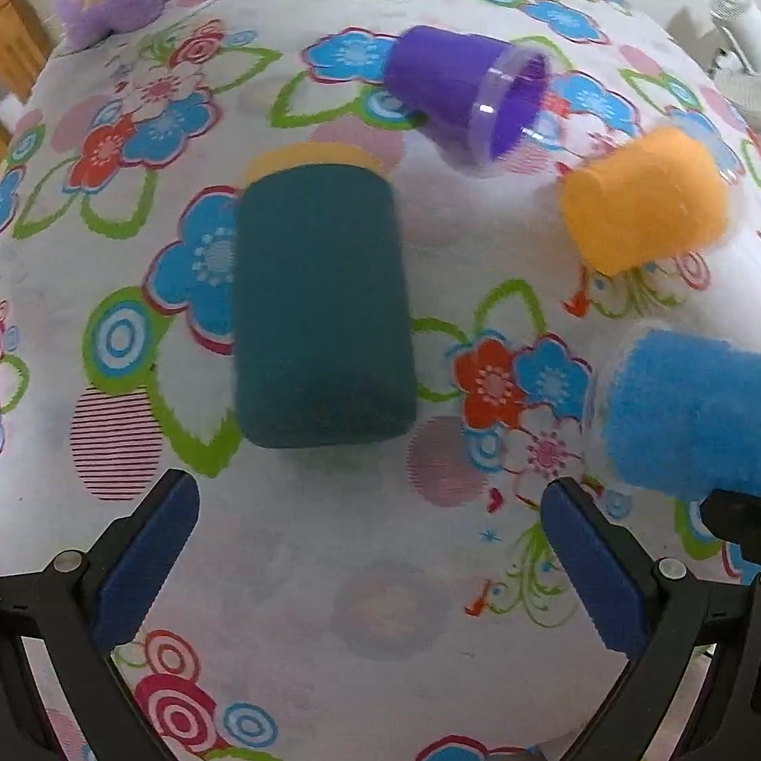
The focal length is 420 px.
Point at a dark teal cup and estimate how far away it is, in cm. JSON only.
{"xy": [319, 309], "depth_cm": 13.3}
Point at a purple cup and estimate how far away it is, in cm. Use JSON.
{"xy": [465, 85], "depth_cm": 16.1}
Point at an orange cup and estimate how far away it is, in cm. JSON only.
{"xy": [641, 206], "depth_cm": 14.7}
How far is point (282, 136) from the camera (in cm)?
22.0
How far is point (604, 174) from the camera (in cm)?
15.1
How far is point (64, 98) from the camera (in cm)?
25.6
